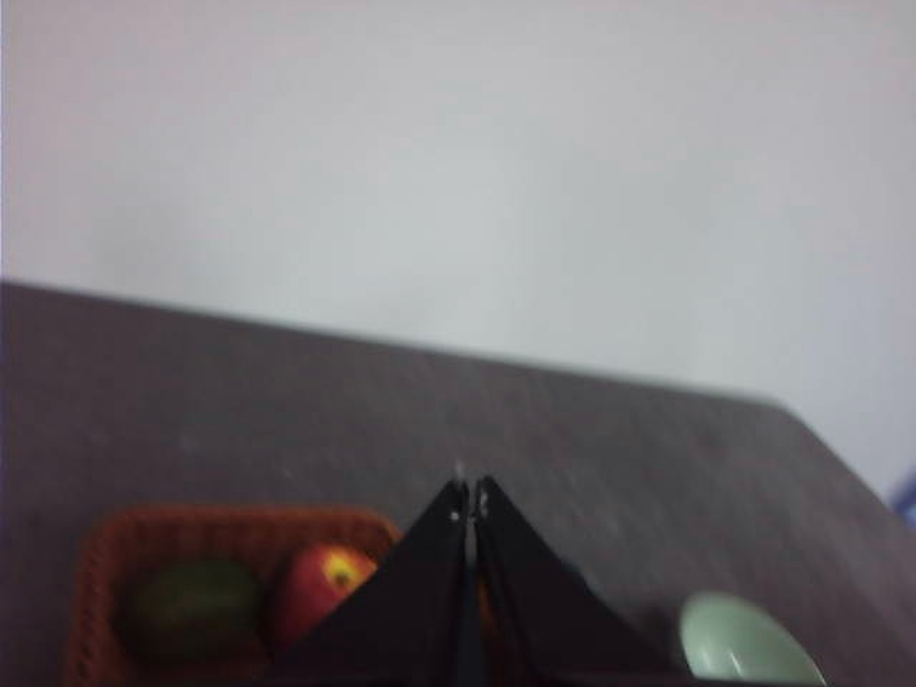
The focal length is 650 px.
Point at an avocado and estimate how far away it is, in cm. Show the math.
Pixel: (195, 608)
Edges: (183, 562), (197, 657)
Size in pixels = √((197 - 183)² + (657 - 562)²) = 96 px
Physical size ≈ 5.3 cm
Distance = focal length × physical size / size in pixels = 650 × 5.3 / 96 = 35.9 cm
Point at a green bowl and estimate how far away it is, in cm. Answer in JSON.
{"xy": [730, 640], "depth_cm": 58.4}
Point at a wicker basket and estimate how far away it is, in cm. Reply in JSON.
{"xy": [138, 540], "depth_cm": 39.7}
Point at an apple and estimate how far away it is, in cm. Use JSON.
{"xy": [322, 576], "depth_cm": 39.5}
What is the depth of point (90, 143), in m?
0.581
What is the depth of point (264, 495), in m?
0.529
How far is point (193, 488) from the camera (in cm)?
50.8
